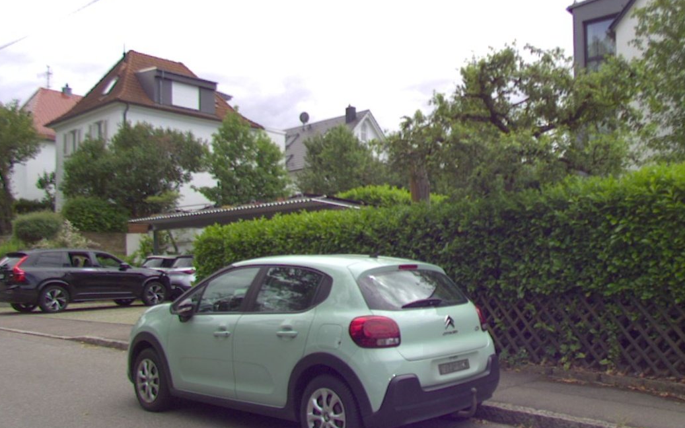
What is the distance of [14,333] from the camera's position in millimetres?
14706

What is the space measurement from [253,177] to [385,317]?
86.3 feet

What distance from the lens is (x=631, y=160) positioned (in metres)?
7.64

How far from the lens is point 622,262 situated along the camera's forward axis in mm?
6541

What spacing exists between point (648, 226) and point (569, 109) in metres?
3.09

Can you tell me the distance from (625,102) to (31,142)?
132 ft

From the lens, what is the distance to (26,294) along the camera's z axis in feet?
60.9

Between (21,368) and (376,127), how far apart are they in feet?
163

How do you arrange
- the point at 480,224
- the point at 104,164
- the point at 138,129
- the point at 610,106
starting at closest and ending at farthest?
the point at 480,224 < the point at 610,106 < the point at 104,164 < the point at 138,129

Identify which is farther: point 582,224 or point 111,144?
point 111,144

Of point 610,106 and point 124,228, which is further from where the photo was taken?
point 124,228

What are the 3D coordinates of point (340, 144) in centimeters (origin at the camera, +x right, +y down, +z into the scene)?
(1, -383, 3841)

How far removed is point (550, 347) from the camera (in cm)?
712

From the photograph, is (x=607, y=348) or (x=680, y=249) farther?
(x=607, y=348)

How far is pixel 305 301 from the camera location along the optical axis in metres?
5.59

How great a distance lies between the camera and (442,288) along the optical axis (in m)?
5.63

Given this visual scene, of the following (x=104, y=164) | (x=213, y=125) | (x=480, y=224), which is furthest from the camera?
(x=213, y=125)

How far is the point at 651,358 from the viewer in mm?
6239

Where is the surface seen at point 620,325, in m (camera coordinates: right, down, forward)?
(3.01, 1.17, 6.78)

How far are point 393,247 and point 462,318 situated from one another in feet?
13.1

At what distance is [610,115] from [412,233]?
3.12m

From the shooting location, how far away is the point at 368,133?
190 feet

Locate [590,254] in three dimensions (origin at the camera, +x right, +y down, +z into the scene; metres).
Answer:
(2.66, 0.42, 6.79)
